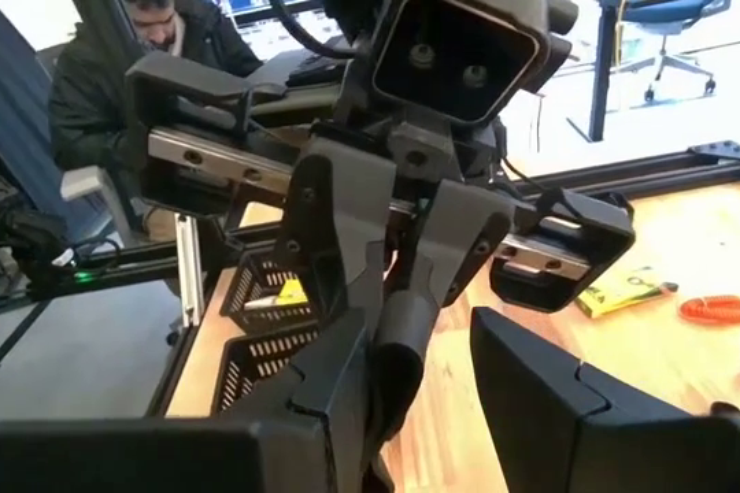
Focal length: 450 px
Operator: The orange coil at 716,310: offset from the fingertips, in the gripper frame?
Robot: 30.1 cm right, 14.6 cm down, 27.2 cm forward
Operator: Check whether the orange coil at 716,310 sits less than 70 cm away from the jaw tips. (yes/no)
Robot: Yes
